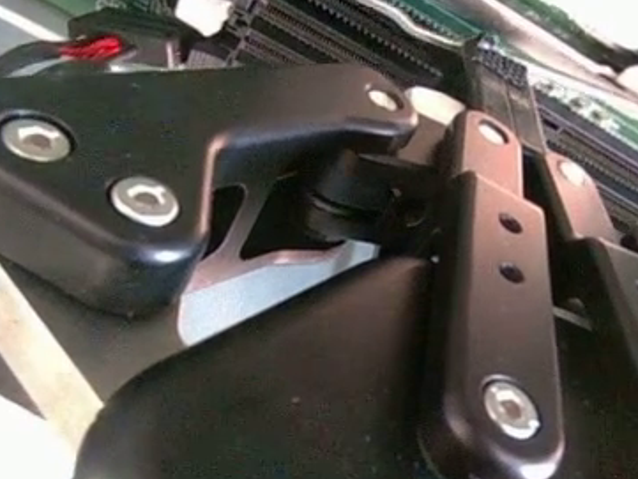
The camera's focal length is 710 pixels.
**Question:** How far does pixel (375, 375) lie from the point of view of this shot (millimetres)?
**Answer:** Roughly 66 millimetres.

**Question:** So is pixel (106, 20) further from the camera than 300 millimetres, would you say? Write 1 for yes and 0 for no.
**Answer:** 0

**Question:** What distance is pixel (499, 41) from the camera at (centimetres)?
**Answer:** Maybe 14.7 centimetres.

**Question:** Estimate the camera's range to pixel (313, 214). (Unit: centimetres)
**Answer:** Looks like 10.7 centimetres.

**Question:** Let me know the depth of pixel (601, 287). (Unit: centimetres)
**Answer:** 8.6 centimetres, roughly.

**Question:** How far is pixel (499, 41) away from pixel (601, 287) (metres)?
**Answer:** roughly 0.078 metres

